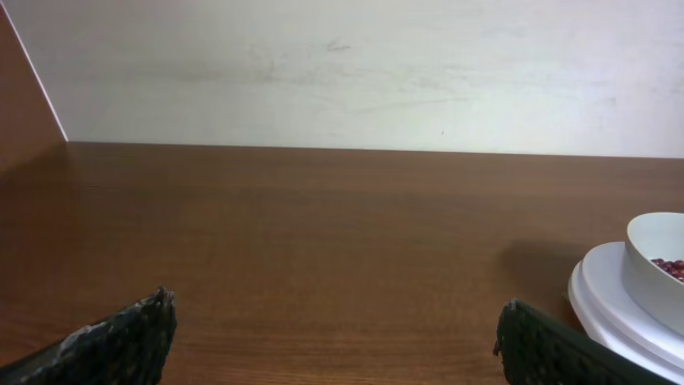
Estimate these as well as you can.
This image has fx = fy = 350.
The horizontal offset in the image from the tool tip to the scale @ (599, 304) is 205 millimetres right.
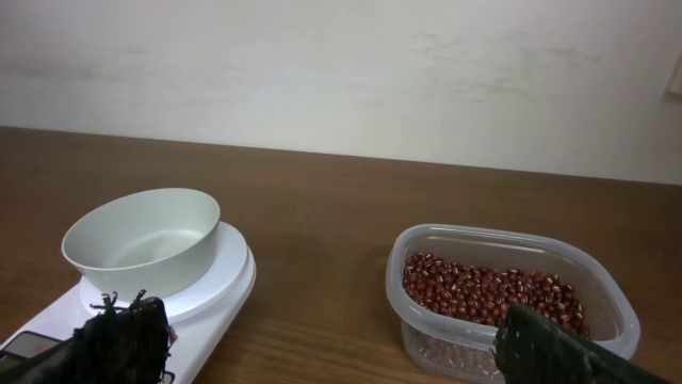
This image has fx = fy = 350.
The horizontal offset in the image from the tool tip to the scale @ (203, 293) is 113 millimetres left.
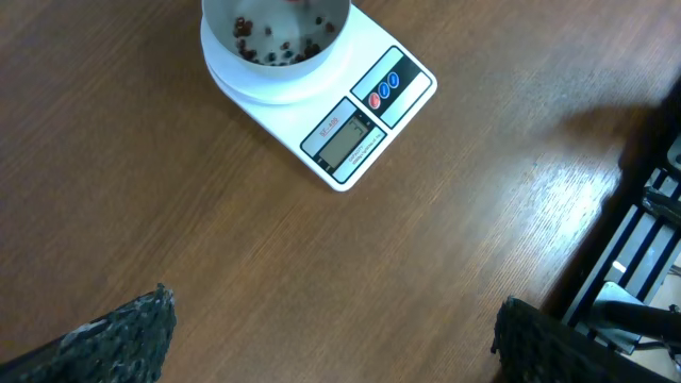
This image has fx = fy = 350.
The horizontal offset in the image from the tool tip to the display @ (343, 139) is 2 millimetres right.
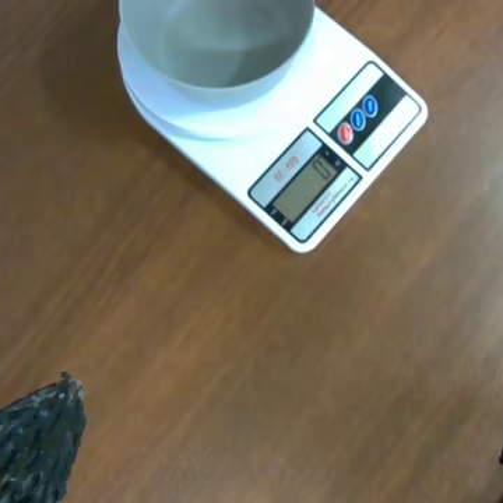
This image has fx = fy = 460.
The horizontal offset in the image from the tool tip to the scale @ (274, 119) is 20 millimetres left.
